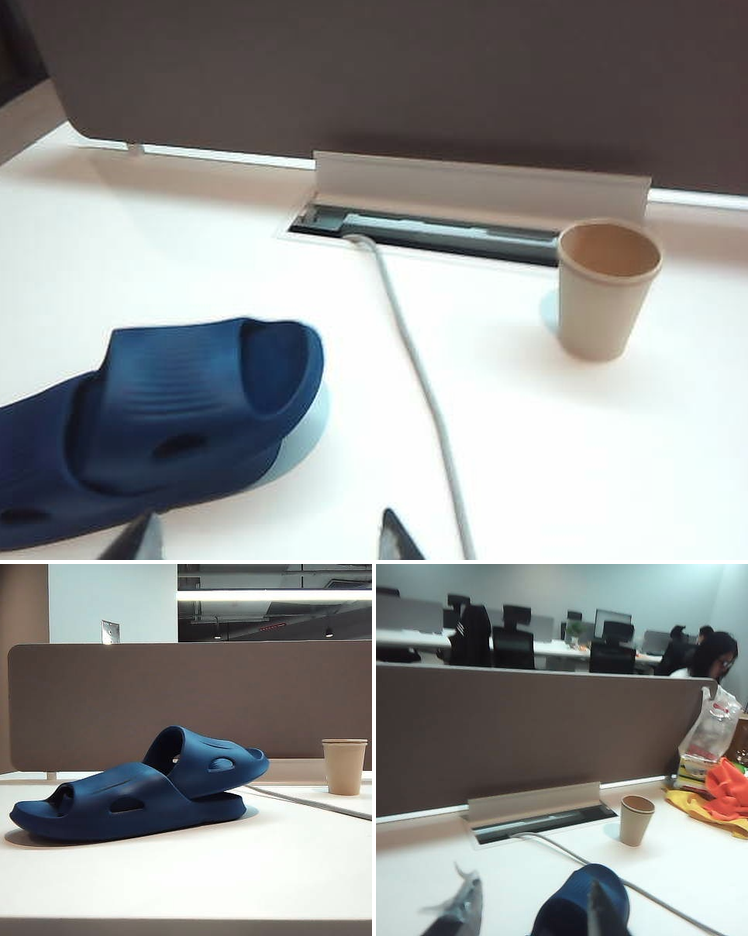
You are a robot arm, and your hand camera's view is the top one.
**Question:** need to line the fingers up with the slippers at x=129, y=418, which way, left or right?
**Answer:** left

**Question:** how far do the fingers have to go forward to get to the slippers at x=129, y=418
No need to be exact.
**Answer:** ~23 cm

